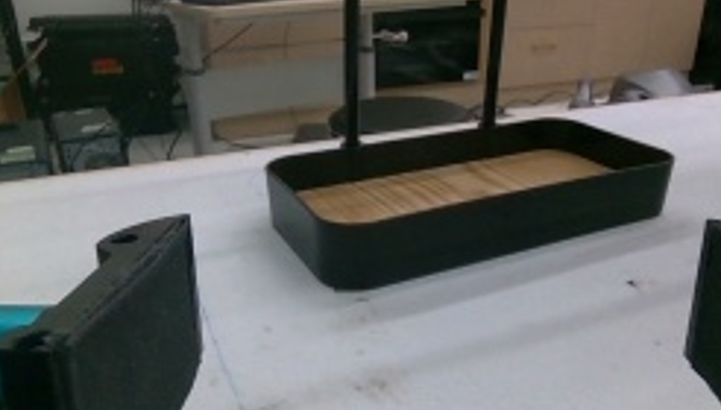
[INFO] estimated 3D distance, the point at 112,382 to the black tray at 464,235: 0.22 metres
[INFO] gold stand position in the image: can't see any gold stand
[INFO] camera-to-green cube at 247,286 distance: no green cube in this image
